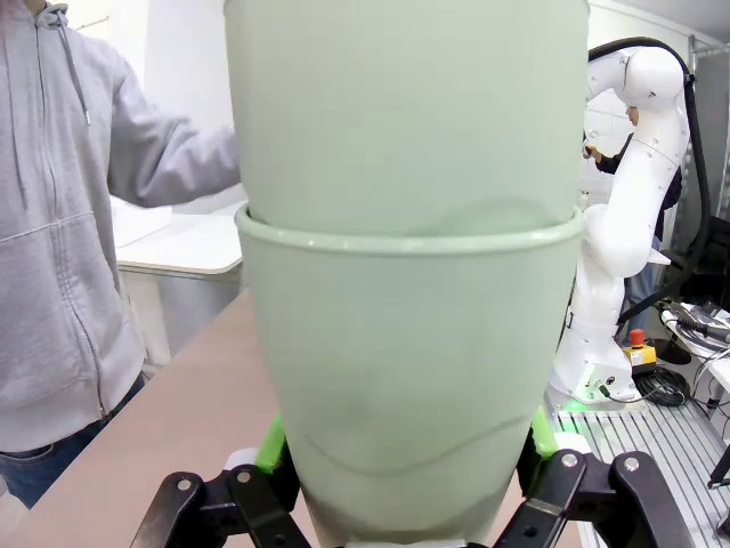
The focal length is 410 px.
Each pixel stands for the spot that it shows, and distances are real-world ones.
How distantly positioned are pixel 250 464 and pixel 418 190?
84 millimetres

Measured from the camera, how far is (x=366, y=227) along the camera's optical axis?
0.06 m

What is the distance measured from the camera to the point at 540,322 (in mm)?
73

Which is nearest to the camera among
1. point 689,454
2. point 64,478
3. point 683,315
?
point 64,478

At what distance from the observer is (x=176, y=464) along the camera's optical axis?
0.43 metres

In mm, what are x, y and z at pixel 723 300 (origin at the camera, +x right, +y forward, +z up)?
(2568, 2173, -140)

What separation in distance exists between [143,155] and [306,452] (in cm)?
58.7

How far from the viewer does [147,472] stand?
40.6cm

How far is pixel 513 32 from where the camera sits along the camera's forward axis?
49 mm

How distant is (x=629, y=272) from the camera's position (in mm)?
666

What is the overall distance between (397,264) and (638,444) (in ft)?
2.80

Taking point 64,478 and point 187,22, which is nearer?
point 64,478

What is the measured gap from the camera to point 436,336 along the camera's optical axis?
0.07 meters

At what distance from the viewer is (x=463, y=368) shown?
0.234 ft

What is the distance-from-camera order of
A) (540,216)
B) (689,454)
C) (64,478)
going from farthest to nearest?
1. (689,454)
2. (64,478)
3. (540,216)

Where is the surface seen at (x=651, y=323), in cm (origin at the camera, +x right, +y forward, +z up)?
(91.8, 110.7, -13.6)

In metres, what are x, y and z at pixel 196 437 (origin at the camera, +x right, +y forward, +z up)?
(-0.217, 0.474, -0.200)

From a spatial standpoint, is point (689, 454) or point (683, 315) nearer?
point (689, 454)

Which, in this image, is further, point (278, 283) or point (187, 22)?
point (187, 22)

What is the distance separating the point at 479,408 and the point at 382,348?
0.03 meters

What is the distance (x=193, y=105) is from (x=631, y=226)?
90.84 inches

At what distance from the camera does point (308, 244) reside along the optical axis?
2.55 inches

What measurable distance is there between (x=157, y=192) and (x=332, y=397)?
591mm
